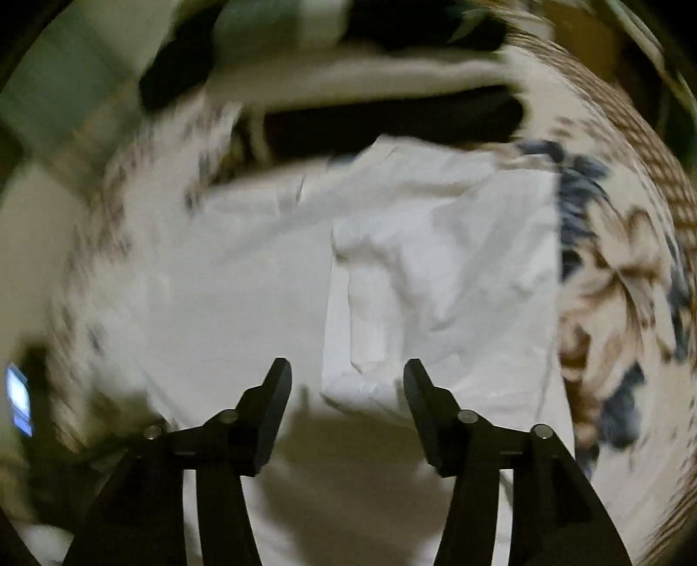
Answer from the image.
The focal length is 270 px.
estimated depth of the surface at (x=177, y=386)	21.3 cm.
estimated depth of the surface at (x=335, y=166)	24.6 cm.
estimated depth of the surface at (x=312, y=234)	22.3 cm.
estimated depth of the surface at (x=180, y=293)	25.7 cm.
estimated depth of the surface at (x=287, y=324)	20.0 cm.
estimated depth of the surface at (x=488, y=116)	16.3 cm.
